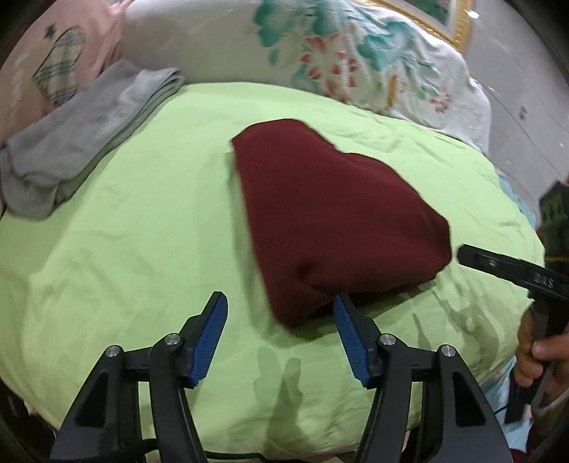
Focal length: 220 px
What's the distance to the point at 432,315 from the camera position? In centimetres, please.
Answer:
About 19.3 centimetres.
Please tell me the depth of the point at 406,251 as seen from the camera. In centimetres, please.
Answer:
About 17.9 centimetres.
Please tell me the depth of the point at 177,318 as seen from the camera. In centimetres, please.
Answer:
About 15.3 centimetres.
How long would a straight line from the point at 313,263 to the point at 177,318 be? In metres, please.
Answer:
About 0.114 metres.
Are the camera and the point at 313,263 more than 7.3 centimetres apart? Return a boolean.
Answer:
True
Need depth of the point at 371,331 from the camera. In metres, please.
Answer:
About 0.080 metres.
